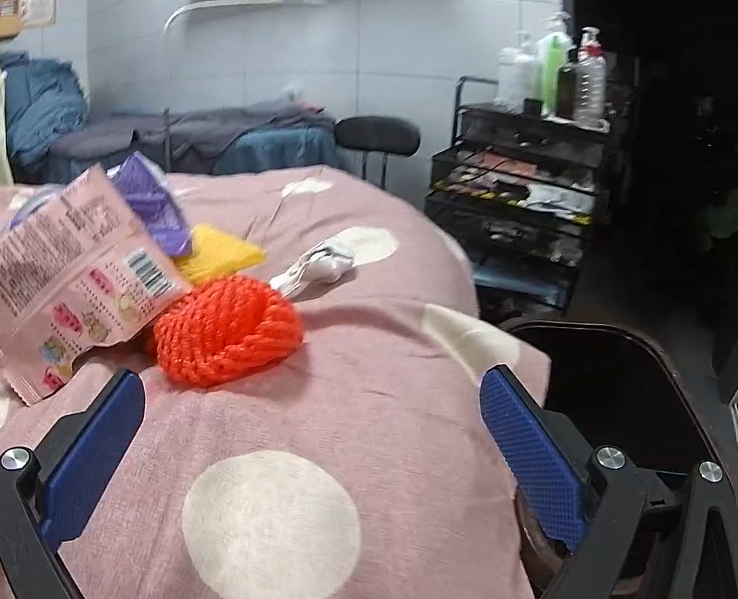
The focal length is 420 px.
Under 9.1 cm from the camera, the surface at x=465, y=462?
No.

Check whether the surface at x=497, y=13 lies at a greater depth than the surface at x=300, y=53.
No.

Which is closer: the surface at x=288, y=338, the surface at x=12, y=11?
Should be the surface at x=288, y=338.

